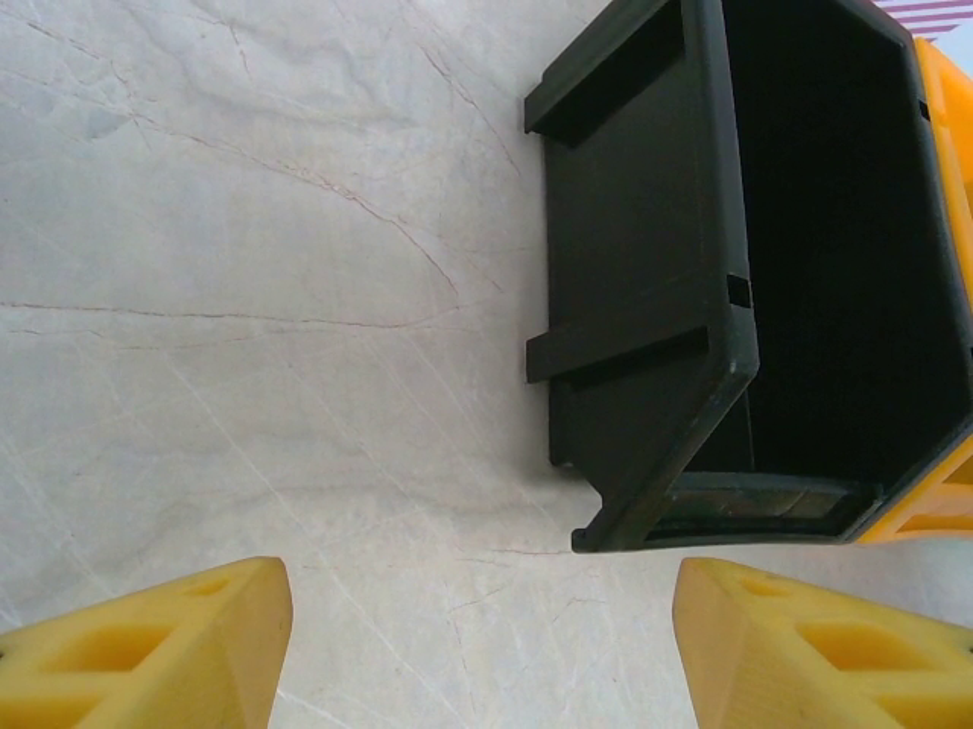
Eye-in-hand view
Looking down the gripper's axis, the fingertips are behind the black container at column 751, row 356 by five centimetres.
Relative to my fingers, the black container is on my right.
